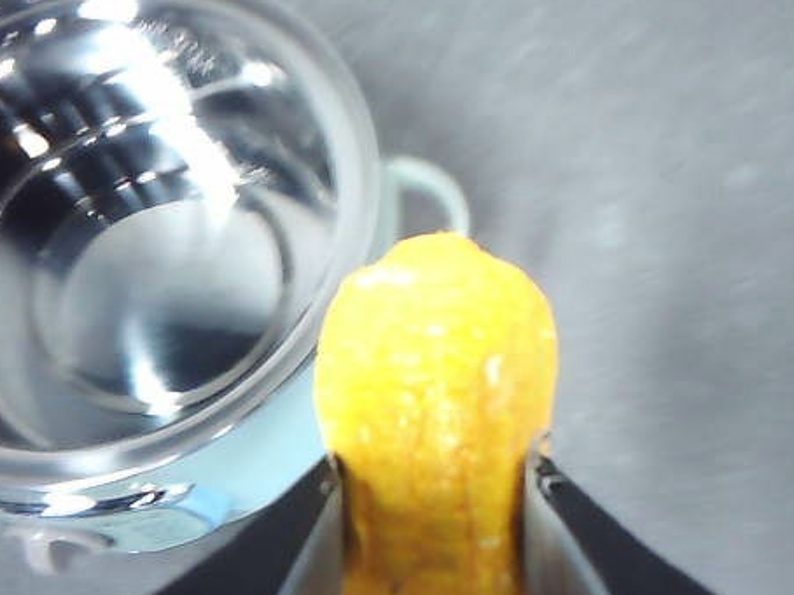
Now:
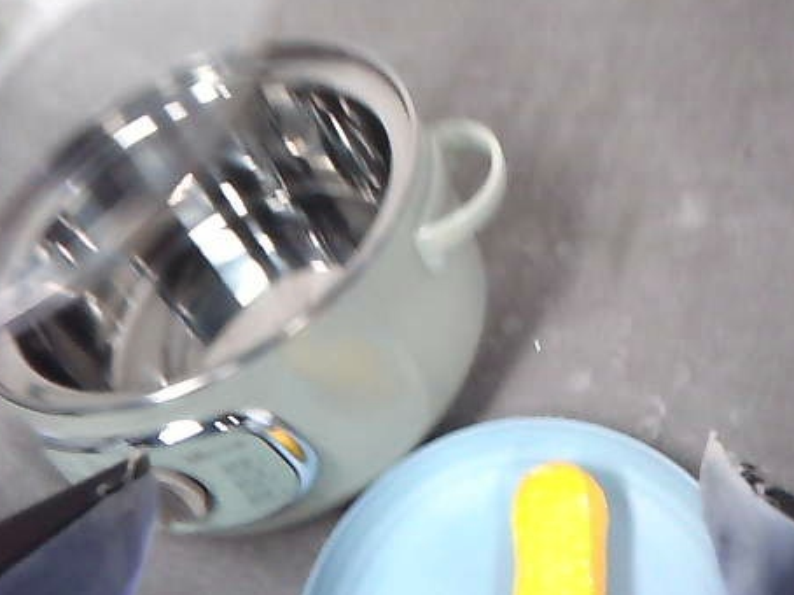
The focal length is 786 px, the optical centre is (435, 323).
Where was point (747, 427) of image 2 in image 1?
[629, 470]
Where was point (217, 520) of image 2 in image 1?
[114, 551]
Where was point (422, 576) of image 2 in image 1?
hidden
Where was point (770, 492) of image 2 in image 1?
on the gripper
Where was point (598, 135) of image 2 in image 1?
[529, 97]
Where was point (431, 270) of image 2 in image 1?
hidden
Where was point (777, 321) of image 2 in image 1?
[671, 362]
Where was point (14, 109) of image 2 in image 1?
out of view
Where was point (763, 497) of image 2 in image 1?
on the gripper
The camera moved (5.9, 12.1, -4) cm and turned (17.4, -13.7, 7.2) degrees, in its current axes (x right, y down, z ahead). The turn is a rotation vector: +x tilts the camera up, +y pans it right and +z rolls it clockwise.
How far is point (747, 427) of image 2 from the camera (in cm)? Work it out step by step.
Same point in image 1: (629, 470)
Lens distortion: small
Corrected for the turn = (629, 470) rotated by (-17.4, 13.7, -7.2) degrees = (922, 726)
Disparity in y = 726 - 427 = 299 px
Pixels from centre = 726 - 323 = 403 px
Depth = (focal length * move down - pixels from centre * move ahead) / disparity = (786 * 12.1 - 403 * (-4)) / 299 = (9510.6 - (-1612)) / 299 = 11122.6 / 299 = 37.2 cm
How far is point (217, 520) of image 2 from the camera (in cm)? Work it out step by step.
Same point in image 1: (114, 551)
Lens distortion: small
Corrected for the turn = (114, 551) rotated by (-17.4, 13.7, -7.2) degrees = (335, 850)
Disparity in y = 850 - 520 = 330 px
Pixels from centre = 850 - 323 = 527 px
Depth = (focal length * move down - pixels from centre * move ahead) / disparity = (786 * 12.1 - 527 * (-4)) / 330 = (9510.6 - (-2108)) / 330 = 11618.6 / 330 = 35.2 cm
